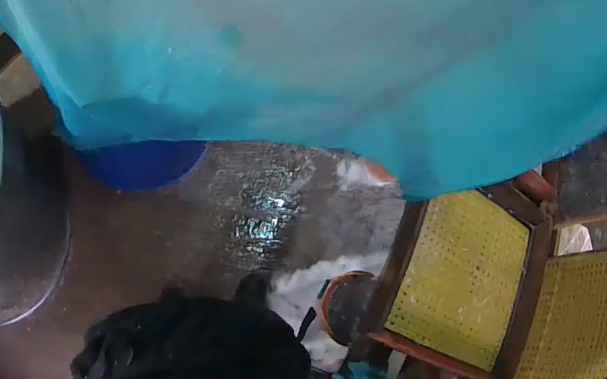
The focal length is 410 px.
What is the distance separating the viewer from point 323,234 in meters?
1.68

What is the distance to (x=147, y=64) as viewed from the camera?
19.79 inches

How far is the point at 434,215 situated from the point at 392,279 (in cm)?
23.5

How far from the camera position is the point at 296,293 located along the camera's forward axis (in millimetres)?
1558

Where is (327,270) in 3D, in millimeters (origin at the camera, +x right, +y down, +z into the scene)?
(108, 329, 1629)

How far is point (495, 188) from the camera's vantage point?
44.43 inches

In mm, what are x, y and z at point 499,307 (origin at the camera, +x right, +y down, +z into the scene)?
(573, 347, 1026)

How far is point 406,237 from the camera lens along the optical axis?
927mm

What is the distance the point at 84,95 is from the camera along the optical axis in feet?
1.81

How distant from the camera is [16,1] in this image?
353mm

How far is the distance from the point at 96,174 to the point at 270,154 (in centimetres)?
71.2

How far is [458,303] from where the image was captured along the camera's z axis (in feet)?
3.25

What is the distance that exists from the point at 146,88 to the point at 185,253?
963 millimetres

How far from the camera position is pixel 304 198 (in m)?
1.66

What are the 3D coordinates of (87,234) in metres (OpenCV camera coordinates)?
(-0.769, 0.187, 1.324)
